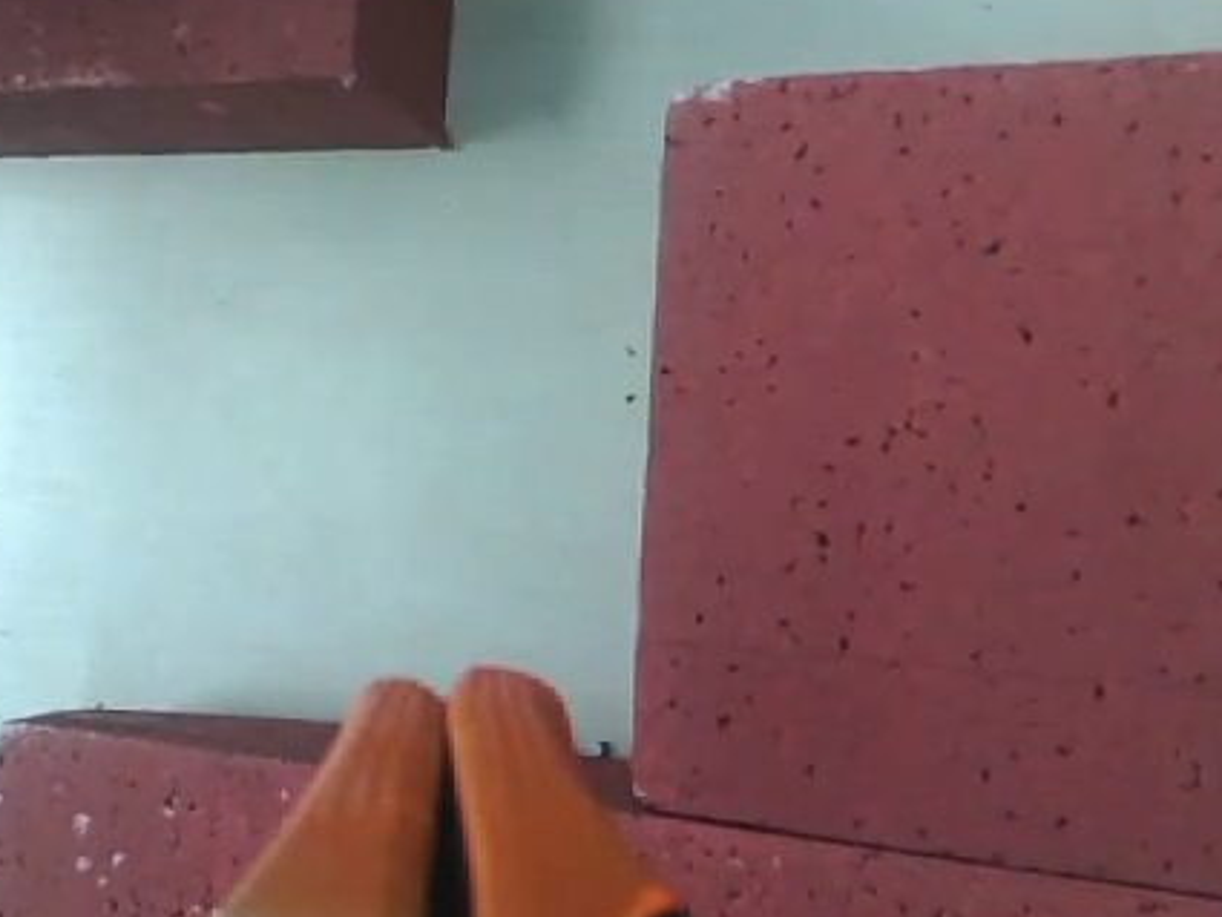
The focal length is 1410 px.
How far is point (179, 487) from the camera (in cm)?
31.8
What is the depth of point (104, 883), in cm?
25.8
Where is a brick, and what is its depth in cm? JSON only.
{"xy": [1016, 530], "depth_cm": 20.8}
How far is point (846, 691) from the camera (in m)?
0.214
